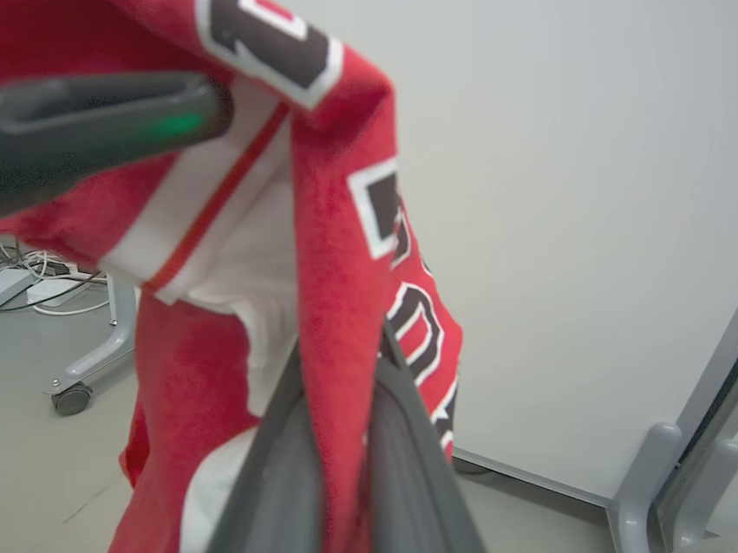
Input: Please report the distance between the lens and the surface at [681, 343]. Measure in millimetres.
Output: Around 544 mm
Input: So how far away from us is the surface at [52, 291] in this picture, in millimetres?
Output: Around 1085 mm
Input: Tell me how far into the scene the surface at [545, 146] sits, measured from the camera. Measure in millimetres.
Output: Around 516 mm
